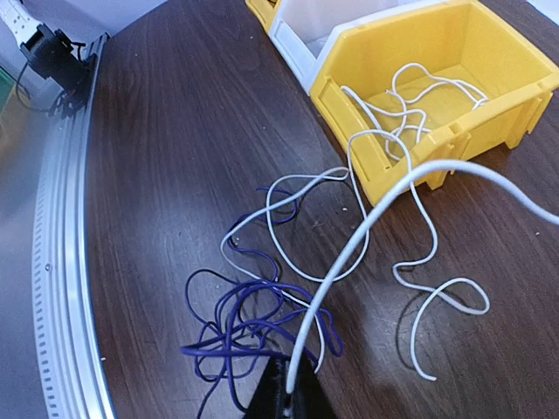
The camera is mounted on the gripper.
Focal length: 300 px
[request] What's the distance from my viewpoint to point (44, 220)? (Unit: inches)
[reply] 13.3 inches
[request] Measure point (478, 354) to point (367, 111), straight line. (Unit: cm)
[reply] 20.4 centimeters
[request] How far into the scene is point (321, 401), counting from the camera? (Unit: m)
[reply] 0.061 meters
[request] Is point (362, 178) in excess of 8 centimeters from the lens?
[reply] yep
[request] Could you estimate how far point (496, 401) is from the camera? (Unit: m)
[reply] 0.138 meters
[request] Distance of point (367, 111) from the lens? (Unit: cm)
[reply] 22.5 centimeters
